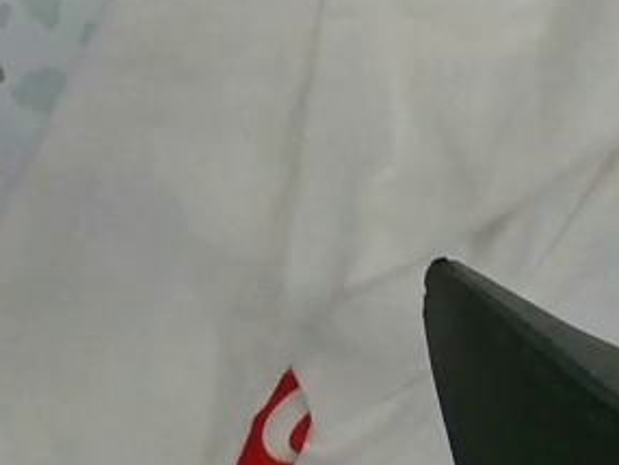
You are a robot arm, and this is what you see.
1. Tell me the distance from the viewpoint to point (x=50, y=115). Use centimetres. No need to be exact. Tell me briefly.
The estimated depth of point (x=50, y=115) from the camera is 28 centimetres.
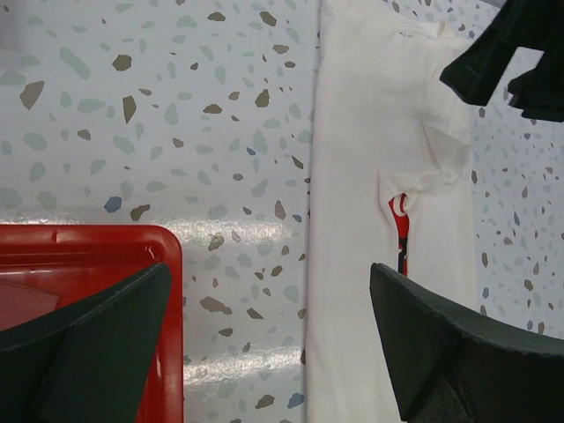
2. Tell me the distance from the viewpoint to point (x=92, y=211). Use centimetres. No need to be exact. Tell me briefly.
The estimated depth of point (x=92, y=211) from the camera is 29 centimetres.
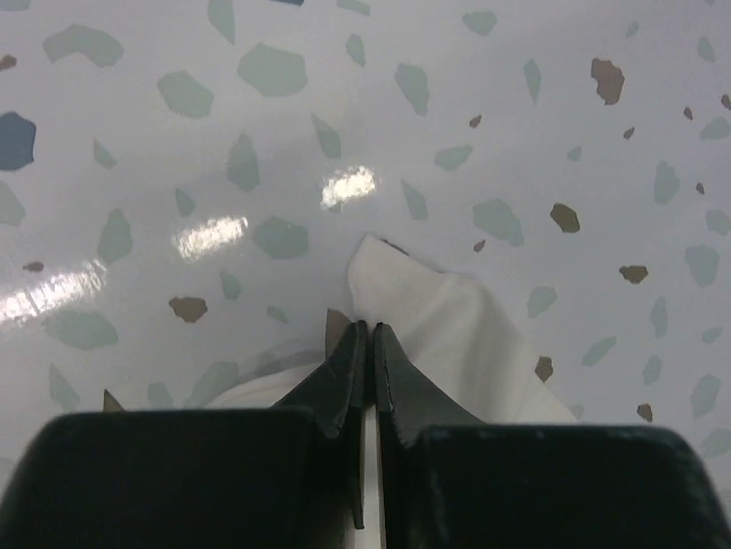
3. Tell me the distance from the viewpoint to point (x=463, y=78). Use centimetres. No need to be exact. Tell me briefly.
The estimated depth of point (x=463, y=78) from the camera is 15 centimetres.
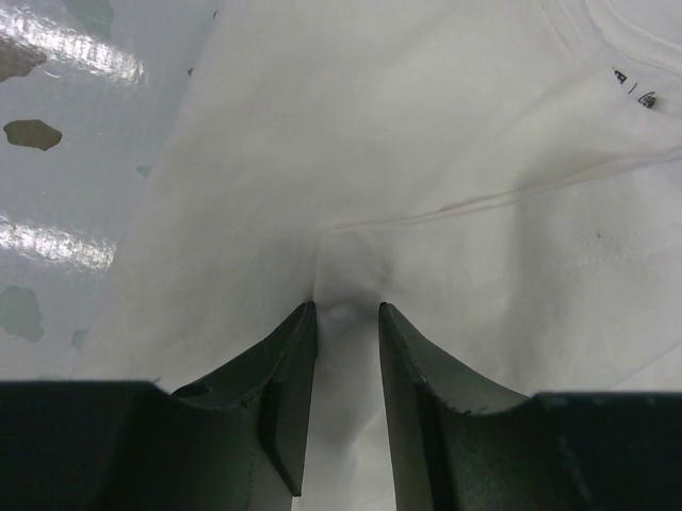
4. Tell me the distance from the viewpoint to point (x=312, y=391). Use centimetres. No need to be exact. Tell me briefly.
The estimated depth of point (x=312, y=391) from the camera is 15 centimetres.
